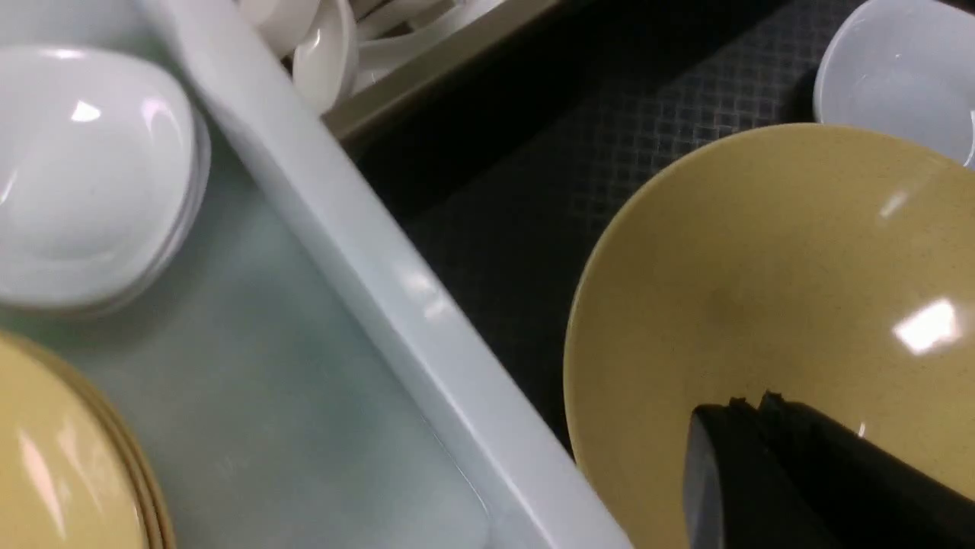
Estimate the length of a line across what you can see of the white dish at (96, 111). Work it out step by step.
True size ~ 13.0 cm
Opposite edges: (97, 50), (97, 306)
Size in pixels = 306 - 50 = 256 px
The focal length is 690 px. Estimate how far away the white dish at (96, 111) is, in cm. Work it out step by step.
Depth = focal length * true size / size in pixels = 690 * 13.0 / 256 = 35.0 cm
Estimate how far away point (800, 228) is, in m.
0.328
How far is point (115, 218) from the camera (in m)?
0.335
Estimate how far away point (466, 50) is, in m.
0.311
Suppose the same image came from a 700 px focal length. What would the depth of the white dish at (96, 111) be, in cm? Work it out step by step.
Depth = focal length * true size / size in pixels = 700 * 13.0 / 256 = 35.5 cm
